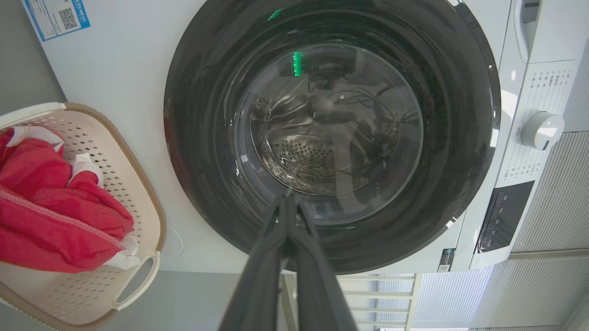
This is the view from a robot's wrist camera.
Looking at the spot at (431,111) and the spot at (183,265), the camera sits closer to the spot at (431,111).
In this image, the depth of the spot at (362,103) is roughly thirty-three centimetres.
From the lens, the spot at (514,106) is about twenty-nine centimetres away.
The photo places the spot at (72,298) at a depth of thirty centimetres.
